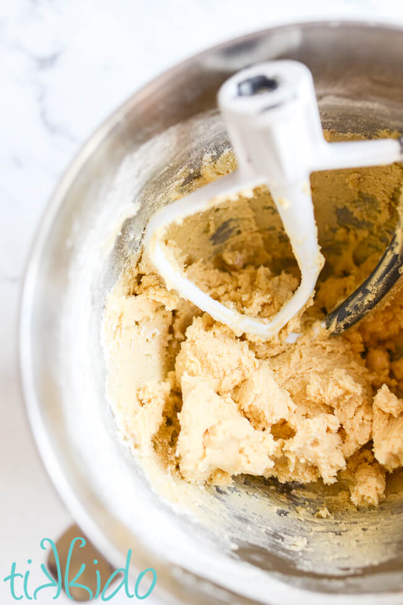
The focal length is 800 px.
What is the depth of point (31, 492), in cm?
46.4
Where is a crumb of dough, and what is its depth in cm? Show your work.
Pixel: (365, 479)
Opposite edges: (360, 450), (369, 505)
Size in pixels = √((369 - 360)² + (505 - 450)²) = 56 px
Real size ≈ 3.0 cm
Distance = focal length × real size / size in pixels = 800 × 3.0 / 56 = 42.9 cm
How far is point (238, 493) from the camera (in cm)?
42.9
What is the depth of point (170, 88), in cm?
34.0
